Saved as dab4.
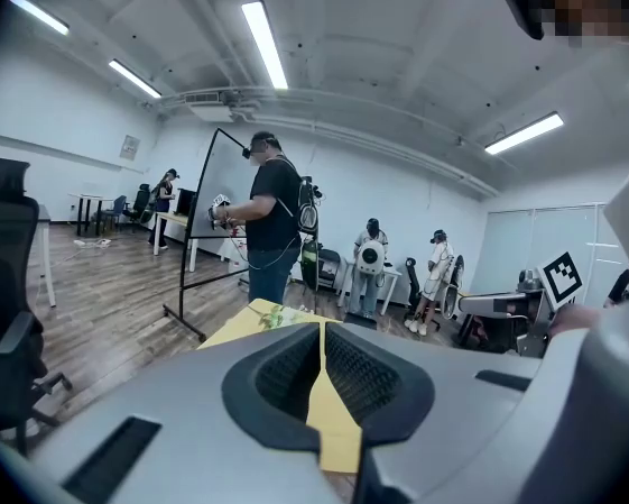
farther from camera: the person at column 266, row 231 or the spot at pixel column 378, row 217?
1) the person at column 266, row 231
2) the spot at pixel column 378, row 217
2
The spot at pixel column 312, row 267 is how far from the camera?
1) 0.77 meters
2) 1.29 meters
2
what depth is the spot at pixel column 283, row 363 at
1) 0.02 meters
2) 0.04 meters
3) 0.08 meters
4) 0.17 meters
3
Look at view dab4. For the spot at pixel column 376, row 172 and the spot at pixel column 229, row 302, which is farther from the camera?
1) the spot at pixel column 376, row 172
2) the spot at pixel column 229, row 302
1
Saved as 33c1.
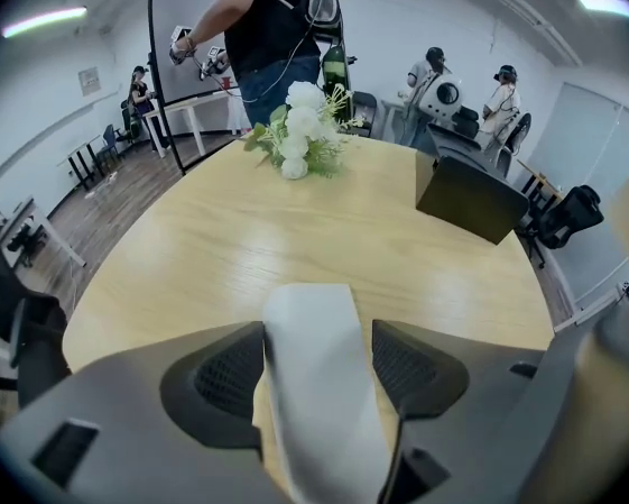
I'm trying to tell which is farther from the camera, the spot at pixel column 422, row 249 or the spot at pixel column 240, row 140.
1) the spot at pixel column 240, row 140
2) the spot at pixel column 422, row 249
1
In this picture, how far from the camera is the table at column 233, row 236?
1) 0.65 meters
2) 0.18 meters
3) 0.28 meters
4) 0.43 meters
2
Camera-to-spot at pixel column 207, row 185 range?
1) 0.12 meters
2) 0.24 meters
2
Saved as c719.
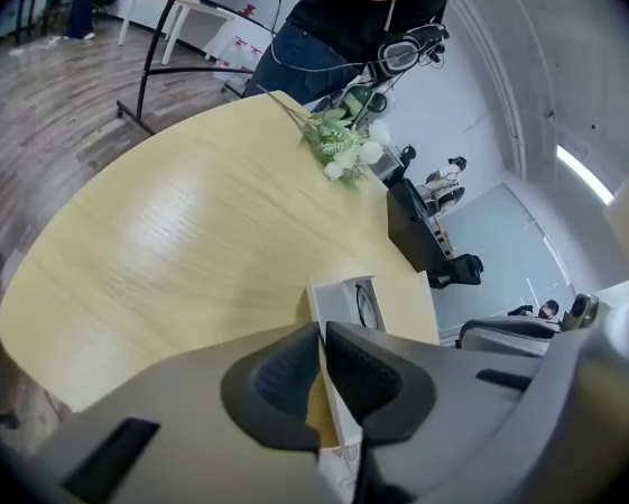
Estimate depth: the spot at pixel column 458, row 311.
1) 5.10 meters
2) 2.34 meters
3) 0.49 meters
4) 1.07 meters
2
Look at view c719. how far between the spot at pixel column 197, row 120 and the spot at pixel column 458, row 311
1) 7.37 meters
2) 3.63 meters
2
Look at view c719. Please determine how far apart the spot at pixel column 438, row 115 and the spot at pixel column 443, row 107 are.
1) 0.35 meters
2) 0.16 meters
2
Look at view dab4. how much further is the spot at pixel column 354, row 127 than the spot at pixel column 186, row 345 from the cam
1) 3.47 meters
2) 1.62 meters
2
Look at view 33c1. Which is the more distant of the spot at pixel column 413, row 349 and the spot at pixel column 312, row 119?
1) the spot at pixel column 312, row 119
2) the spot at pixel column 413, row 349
1
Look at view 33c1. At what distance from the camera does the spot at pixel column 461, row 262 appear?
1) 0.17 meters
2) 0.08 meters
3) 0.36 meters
1
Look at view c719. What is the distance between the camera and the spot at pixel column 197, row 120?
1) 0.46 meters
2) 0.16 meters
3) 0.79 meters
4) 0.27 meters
2
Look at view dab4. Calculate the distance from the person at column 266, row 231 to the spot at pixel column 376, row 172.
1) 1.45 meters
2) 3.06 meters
2
